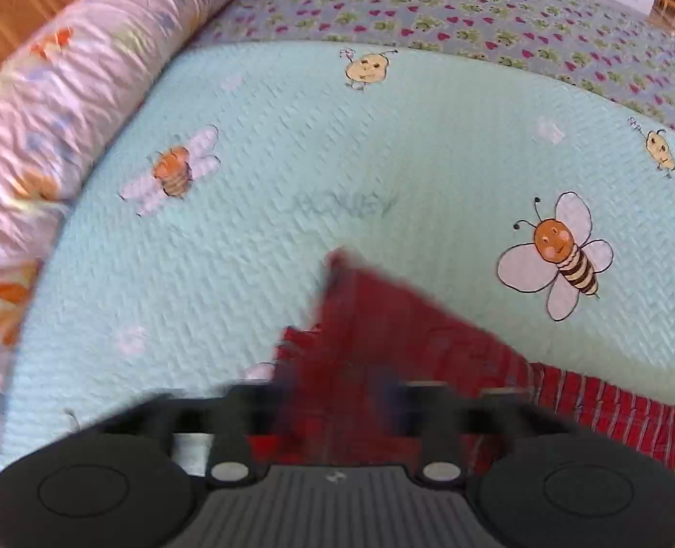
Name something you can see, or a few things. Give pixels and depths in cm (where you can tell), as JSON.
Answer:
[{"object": "heart-patterned sheet", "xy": [482, 19], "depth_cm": 64.5}, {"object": "quilt", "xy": [288, 169], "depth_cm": 47.3}, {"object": "shirt", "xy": [384, 334]}, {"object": "rolled pink-floral blanket", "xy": [47, 111]}]

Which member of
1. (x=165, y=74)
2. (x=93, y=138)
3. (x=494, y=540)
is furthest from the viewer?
(x=165, y=74)

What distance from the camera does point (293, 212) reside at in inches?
17.36

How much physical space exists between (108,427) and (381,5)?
95.5cm

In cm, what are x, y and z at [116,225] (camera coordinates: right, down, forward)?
(-33.6, -7.7, 47.3)

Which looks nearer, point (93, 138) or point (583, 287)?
point (583, 287)

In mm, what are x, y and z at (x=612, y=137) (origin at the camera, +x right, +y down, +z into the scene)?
(469, -240, 455)

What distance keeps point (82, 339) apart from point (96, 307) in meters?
0.050

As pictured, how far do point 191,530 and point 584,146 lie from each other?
2.063ft

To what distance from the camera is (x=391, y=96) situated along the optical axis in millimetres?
523

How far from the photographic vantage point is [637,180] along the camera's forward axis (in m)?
0.413

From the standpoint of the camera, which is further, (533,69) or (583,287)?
(533,69)

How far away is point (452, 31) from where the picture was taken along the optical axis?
619mm

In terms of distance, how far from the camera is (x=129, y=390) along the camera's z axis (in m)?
0.361

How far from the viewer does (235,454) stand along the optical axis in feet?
0.202

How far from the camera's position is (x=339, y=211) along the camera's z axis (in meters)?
0.433

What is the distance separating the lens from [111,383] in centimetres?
36.7

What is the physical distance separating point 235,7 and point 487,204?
0.872 metres
